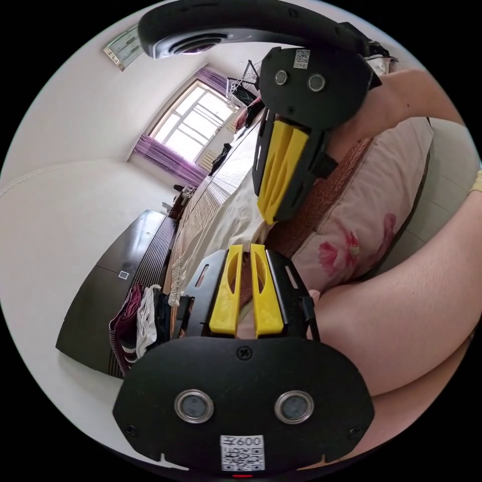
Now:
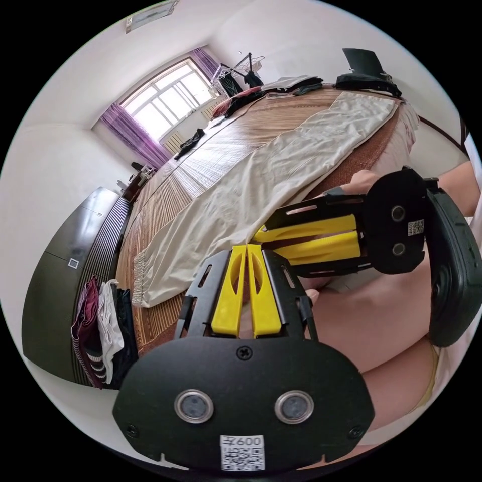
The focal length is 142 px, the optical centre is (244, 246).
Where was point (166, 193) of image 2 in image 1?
[202, 206]
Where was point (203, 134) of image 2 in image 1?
[230, 147]
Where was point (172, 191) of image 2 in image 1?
[206, 203]
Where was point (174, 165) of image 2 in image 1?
[208, 181]
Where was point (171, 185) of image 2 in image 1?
[206, 199]
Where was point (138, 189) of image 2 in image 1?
[182, 207]
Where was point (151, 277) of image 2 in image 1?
[184, 279]
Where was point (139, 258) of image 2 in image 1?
[177, 264]
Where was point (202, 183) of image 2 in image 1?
[229, 191]
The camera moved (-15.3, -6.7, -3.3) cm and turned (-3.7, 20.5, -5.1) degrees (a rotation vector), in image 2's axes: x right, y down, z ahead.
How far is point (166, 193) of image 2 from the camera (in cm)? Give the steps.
Same point in image 1: (202, 206)
Lens distortion: too large to triangulate
Estimated depth ≈ 150.0 cm
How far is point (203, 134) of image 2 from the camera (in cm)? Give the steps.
Same point in image 1: (230, 147)
Lens distortion: too large to triangulate
Estimated depth ≈ 223.4 cm
